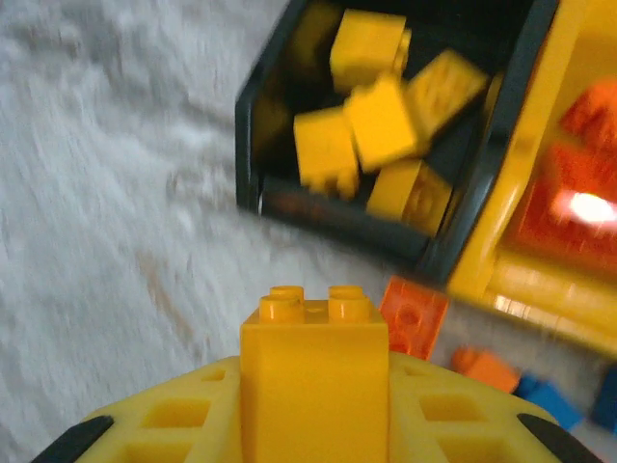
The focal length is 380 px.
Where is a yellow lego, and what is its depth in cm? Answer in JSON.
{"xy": [324, 139], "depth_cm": 21.3}
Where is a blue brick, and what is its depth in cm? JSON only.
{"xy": [541, 393], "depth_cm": 16.6}
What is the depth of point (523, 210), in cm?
19.1
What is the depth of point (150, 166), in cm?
27.0
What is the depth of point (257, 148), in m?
0.19
